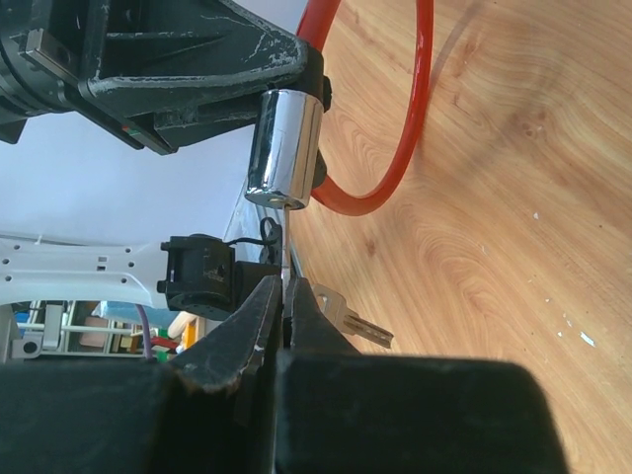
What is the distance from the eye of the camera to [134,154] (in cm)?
69.5

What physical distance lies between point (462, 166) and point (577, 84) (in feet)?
0.274

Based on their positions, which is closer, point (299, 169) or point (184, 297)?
point (299, 169)

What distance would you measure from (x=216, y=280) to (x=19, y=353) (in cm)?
60.6

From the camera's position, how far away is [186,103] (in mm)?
162

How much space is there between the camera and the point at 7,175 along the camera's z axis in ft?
2.148

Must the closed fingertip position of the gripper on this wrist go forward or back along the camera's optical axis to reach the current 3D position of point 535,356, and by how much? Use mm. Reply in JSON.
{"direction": "forward", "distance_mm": 81}

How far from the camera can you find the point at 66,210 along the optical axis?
2.369ft

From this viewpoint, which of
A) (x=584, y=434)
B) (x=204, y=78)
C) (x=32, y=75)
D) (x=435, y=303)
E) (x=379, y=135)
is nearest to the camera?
(x=204, y=78)

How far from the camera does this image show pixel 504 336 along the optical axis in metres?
0.249

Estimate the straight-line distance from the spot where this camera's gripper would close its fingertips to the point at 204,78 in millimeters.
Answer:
80

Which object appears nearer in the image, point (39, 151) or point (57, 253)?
point (57, 253)

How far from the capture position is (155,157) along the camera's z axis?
2.324 feet

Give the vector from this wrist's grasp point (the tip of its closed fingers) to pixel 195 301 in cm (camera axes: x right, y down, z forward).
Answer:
(-11.6, 5.2, 29.8)

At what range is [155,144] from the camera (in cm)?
19.4

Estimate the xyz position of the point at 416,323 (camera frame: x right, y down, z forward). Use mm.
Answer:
(74, 64, 317)

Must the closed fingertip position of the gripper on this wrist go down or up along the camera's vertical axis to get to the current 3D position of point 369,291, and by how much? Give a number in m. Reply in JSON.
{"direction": "down", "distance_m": 0.031}

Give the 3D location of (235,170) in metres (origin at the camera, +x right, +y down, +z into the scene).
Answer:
(-0.147, -0.122, 0.768)

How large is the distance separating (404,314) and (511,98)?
16.8 centimetres

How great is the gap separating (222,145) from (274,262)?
0.277 metres

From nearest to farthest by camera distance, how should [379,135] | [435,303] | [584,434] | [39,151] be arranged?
[584,434]
[435,303]
[379,135]
[39,151]

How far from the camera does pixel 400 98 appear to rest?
37.9 centimetres

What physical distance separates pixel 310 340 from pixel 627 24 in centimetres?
23.6

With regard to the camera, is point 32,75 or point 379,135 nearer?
point 32,75

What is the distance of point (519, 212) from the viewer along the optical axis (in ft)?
0.827

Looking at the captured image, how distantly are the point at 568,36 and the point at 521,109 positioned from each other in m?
0.044

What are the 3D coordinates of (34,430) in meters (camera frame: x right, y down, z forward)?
(-0.021, 0.014, 0.030)
